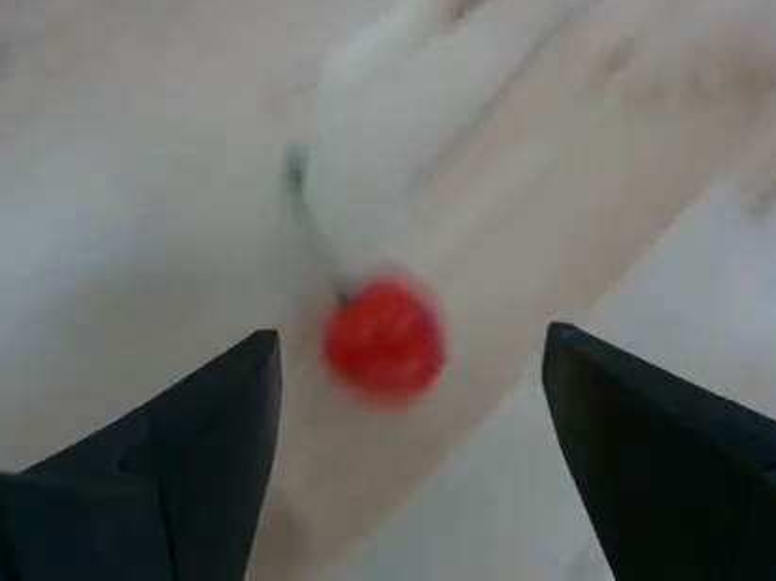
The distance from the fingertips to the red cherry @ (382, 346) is 0.6 centimetres.
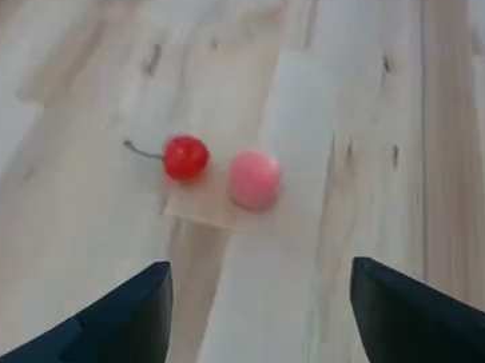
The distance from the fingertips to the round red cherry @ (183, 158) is 13.0 centimetres.
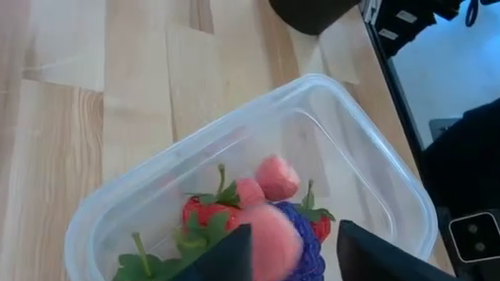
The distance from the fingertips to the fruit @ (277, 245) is 5.5 centimetres.
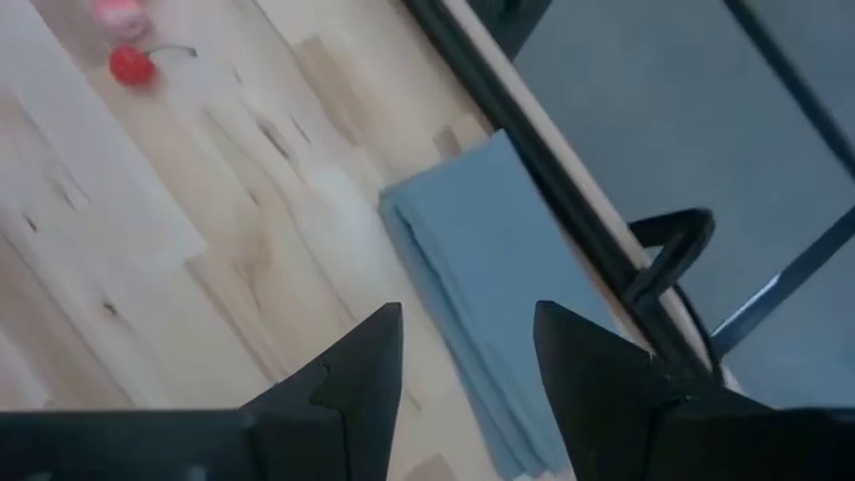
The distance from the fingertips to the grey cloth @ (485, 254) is 20.9 centimetres.
